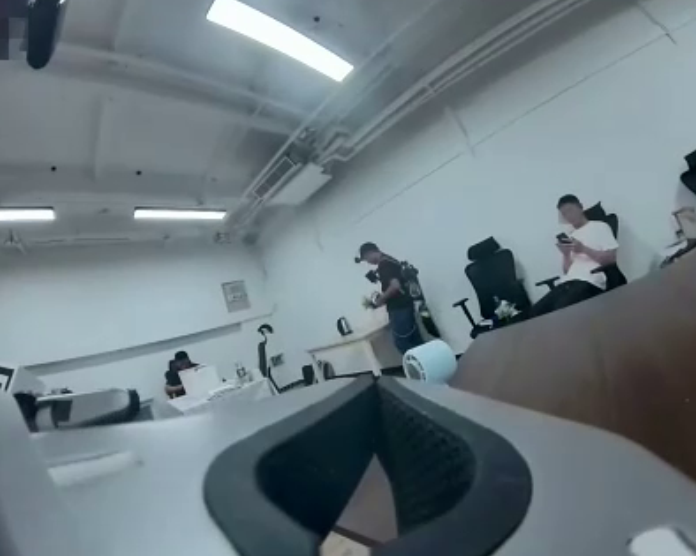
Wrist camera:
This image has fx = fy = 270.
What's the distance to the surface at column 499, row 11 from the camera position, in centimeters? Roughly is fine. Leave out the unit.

176

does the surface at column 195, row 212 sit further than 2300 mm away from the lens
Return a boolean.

true

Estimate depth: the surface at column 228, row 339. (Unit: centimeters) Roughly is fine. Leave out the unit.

452

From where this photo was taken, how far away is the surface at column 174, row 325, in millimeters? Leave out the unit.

3963

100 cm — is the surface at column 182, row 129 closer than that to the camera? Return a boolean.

false

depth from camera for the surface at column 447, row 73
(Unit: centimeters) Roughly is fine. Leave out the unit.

200

